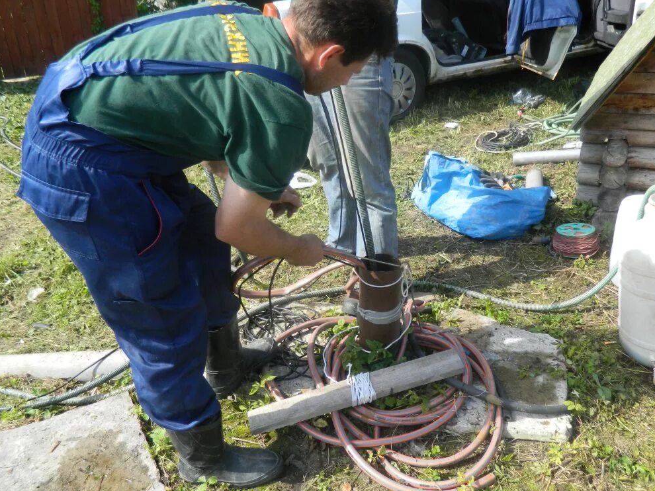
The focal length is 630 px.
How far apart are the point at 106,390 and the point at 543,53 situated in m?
4.92

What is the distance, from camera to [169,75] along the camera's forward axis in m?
1.71

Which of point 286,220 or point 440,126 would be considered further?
point 440,126

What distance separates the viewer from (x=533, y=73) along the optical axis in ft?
24.0

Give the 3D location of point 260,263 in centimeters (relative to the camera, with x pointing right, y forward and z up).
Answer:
(-26, 248, -7)

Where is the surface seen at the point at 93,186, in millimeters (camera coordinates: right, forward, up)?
(-656, 1809, 164)

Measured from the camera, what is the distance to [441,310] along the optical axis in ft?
10.7

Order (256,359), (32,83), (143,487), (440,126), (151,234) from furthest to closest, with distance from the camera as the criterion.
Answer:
(32,83) → (440,126) → (256,359) → (143,487) → (151,234)

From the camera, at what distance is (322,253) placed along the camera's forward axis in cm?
220

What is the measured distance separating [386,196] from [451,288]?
2.24 ft

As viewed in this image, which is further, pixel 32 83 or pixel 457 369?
pixel 32 83

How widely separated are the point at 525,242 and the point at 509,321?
0.94 meters

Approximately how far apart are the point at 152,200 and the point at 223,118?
0.38 metres

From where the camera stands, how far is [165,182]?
84.2 inches

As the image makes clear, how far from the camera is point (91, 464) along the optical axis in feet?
8.05

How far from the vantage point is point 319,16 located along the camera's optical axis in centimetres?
174

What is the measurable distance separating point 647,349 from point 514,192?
1.52 m

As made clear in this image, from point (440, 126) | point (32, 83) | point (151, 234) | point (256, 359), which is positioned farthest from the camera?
point (32, 83)

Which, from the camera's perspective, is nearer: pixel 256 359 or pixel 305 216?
pixel 256 359

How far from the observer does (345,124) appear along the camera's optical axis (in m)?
2.57

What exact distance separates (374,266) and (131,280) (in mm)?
1027

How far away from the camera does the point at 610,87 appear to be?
3.56 m

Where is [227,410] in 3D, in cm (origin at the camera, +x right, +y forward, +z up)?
(-43, 270, -70)
